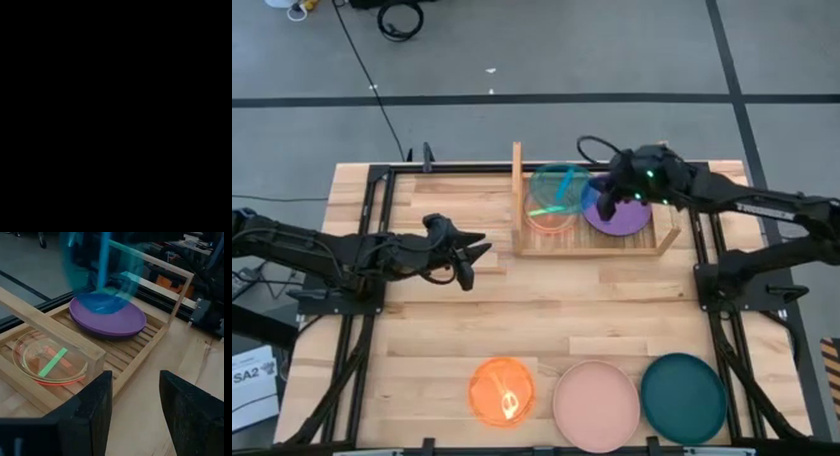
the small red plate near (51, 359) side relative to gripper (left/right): Left
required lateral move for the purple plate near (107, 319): Left
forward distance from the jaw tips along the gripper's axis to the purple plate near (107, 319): 43.0 cm
